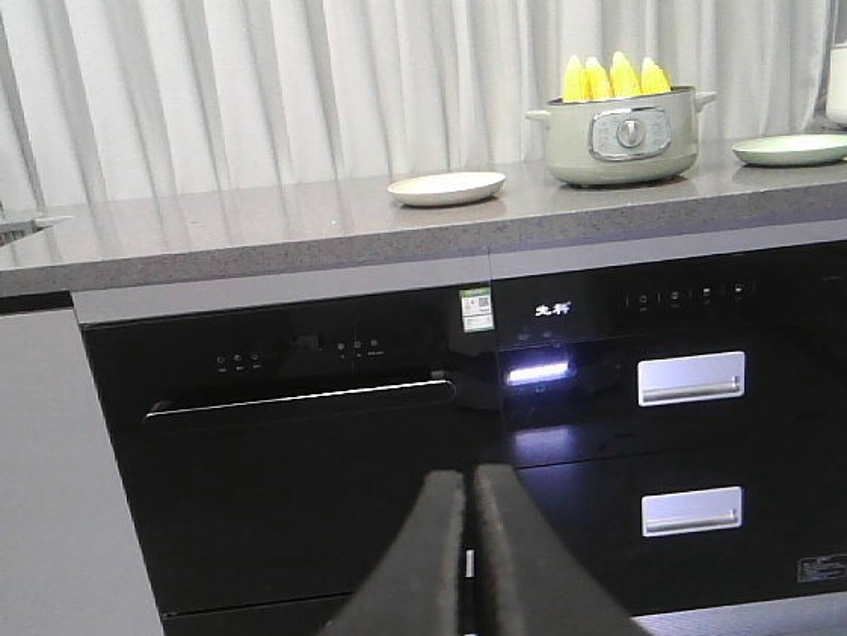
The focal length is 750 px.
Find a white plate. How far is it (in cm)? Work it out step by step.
Pixel: (471, 188)
Edge pixels: (392, 194), (501, 184)
Size in pixels = sqrt((501 - 392)^2 + (194 - 184)^2) = 109 px
Real size ≈ 17.3 cm
Depth = focal length * real size / size in pixels = 750 * 17.3 / 109 = 119.0 cm
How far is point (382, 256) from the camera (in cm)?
105.4
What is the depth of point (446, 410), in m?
1.142
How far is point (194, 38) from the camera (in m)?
1.553
